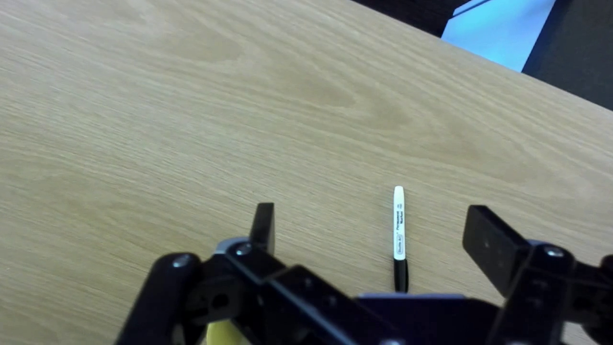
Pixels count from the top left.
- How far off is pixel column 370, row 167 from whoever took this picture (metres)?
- Around 0.384 m.
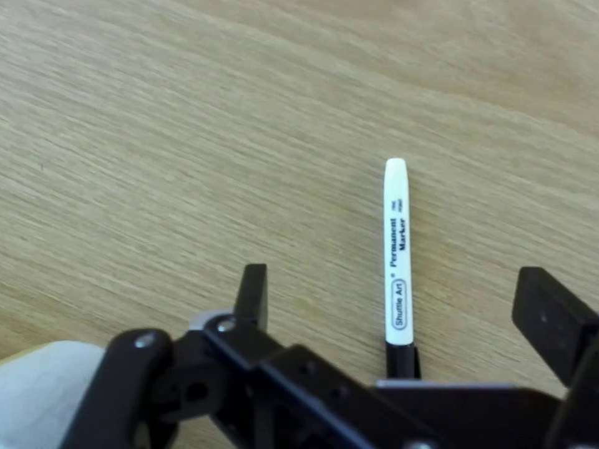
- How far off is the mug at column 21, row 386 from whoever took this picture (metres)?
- Around 0.160 m.
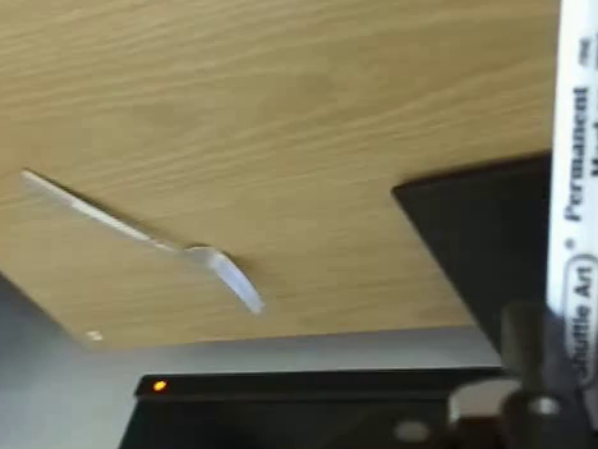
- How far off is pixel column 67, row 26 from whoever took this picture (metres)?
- Around 0.581 m.
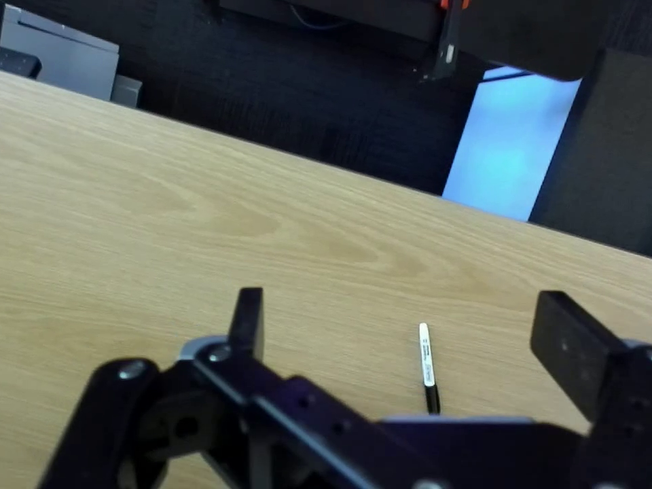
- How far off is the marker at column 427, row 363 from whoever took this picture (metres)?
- Around 0.643 m.
